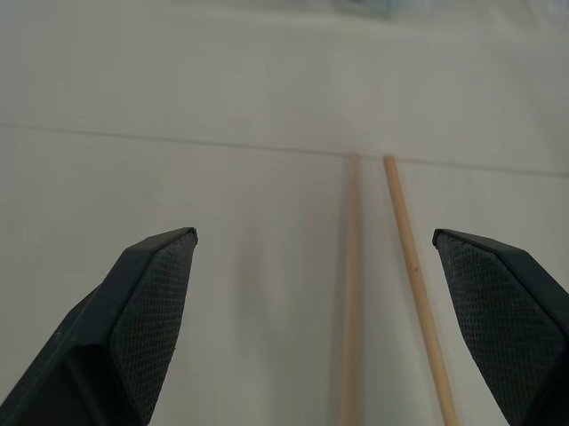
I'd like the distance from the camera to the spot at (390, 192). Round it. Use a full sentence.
The spot at (390, 192) is at a depth of 0.24 meters.
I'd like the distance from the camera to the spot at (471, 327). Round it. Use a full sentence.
The spot at (471, 327) is at a depth of 0.08 meters.
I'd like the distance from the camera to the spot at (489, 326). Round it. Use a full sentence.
The spot at (489, 326) is at a depth of 0.08 meters.
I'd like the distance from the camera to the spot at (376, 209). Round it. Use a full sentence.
The spot at (376, 209) is at a depth of 0.24 meters.
